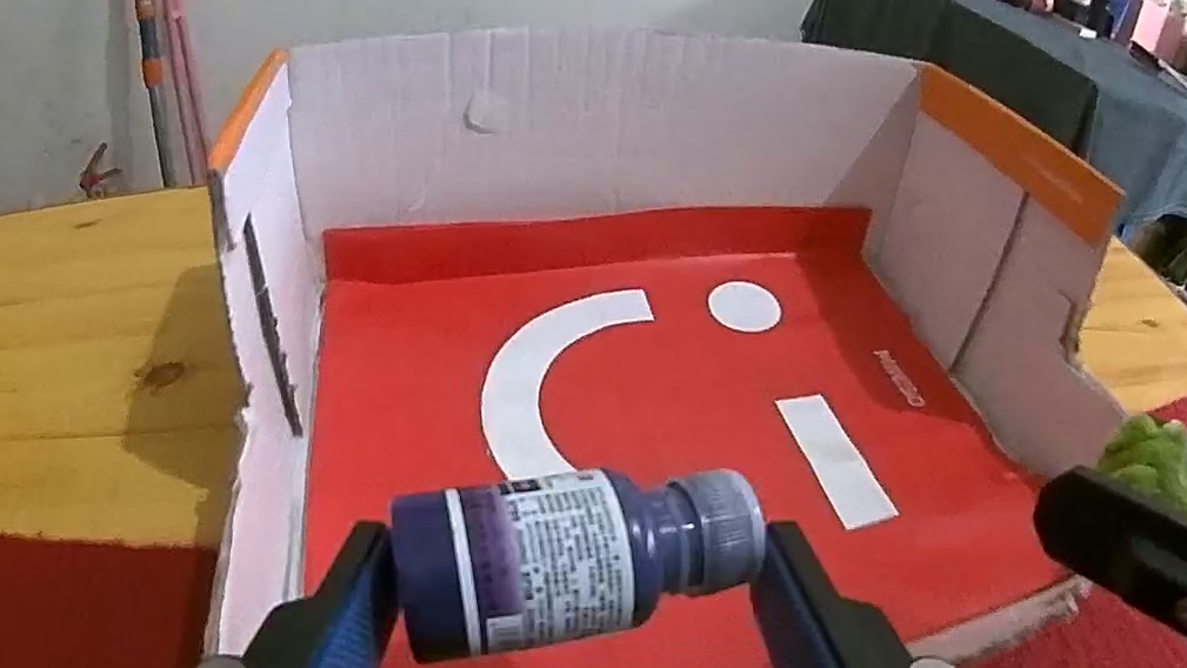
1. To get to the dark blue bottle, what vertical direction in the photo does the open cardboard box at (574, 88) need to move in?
down
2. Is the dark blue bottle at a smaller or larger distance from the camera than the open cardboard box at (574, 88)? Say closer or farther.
closer
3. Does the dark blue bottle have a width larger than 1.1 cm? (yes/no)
yes
